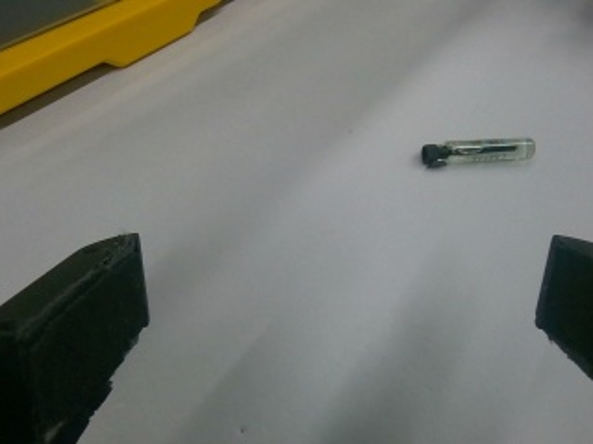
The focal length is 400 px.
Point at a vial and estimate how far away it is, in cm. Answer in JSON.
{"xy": [479, 152], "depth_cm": 18.0}
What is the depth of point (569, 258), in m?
0.08
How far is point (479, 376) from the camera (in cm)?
13.2
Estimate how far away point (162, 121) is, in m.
0.19
